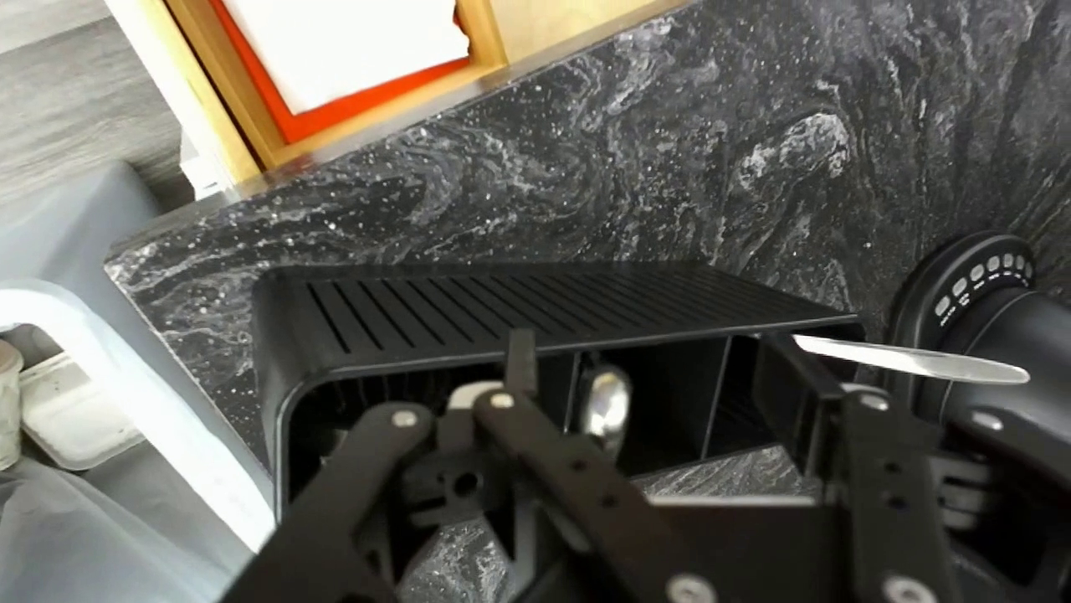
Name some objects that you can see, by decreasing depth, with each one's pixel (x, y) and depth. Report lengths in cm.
- white plastic container: [69, 417]; 74.7 cm
- white plastic container: [11, 361]; 69.4 cm
- orange tray: [293, 128]; 36.8 cm
- white paper: [315, 54]; 35.9 cm
- open wooden drawer: [184, 45]; 28.0 cm
- silver table knife: [924, 363]; 27.7 cm
- black cutlery holder: [332, 344]; 19.2 cm

